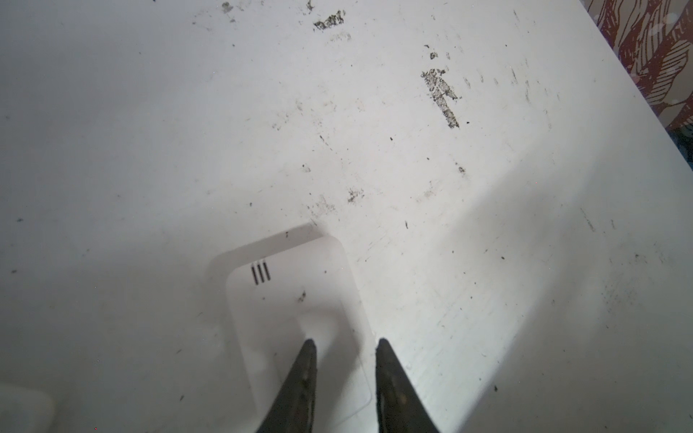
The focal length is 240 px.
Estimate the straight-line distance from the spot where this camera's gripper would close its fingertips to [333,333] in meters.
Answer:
0.010

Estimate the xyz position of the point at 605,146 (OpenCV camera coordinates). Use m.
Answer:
(0.255, -0.059, 0.238)

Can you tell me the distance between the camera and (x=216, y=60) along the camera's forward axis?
0.131m

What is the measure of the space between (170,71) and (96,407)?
5.36 inches

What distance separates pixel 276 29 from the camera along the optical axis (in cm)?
14.7

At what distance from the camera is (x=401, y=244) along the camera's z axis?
0.141 m

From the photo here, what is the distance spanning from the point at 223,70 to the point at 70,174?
8.0 centimetres

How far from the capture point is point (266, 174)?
12.5 centimetres

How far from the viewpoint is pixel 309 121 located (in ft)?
0.460

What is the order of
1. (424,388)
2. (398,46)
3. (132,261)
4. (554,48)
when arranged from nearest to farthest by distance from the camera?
(132,261), (424,388), (398,46), (554,48)

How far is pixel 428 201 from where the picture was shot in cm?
15.4

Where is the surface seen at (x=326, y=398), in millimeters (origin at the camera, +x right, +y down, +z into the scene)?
(-8, 70, 97)

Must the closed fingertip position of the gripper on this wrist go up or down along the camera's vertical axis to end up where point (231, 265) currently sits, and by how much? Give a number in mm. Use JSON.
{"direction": "up", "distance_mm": 28}

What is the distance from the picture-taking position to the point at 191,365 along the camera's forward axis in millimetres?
99

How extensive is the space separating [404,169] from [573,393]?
0.174 metres

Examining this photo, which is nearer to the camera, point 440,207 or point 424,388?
point 424,388

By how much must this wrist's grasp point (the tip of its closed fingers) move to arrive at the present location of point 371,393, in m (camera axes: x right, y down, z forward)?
(0.012, 0.021, 0.009)

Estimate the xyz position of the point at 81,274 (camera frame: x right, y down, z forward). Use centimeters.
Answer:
(-10.2, 2.3, 9.4)

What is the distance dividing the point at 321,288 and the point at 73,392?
0.093 metres

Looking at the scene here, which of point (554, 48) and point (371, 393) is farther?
point (554, 48)

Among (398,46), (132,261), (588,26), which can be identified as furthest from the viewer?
(588,26)

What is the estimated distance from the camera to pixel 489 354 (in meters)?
0.143

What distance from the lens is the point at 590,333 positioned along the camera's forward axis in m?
0.174

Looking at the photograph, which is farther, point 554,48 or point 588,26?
point 588,26

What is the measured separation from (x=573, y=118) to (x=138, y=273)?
346 mm

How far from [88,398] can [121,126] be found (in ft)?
0.334

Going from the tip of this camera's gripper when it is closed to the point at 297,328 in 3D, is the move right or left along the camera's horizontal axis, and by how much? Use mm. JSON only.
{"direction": "left", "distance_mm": 19}
